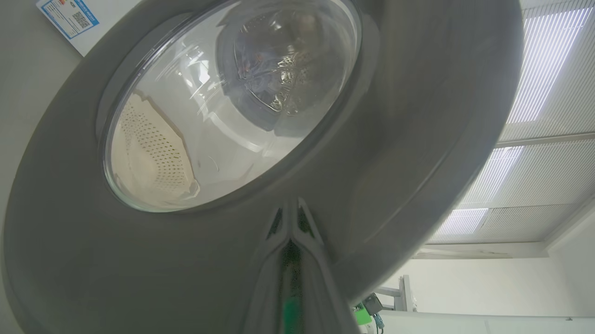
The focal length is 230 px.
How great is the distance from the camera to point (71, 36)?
1.440 ft

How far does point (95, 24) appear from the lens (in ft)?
1.36

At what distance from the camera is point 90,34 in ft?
1.42

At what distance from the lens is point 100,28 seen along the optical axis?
0.42 metres
